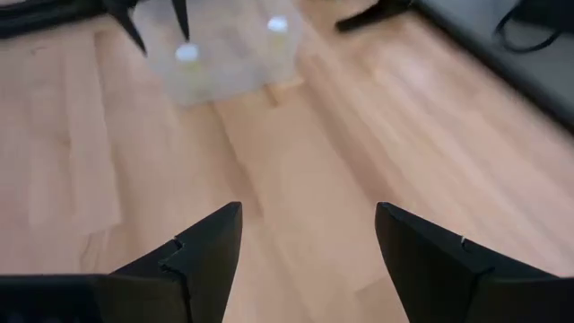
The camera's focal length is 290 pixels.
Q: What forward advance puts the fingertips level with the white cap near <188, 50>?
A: 0.290 m
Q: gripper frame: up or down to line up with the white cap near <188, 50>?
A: up
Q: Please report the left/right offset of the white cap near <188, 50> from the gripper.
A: 0.131 m to the left
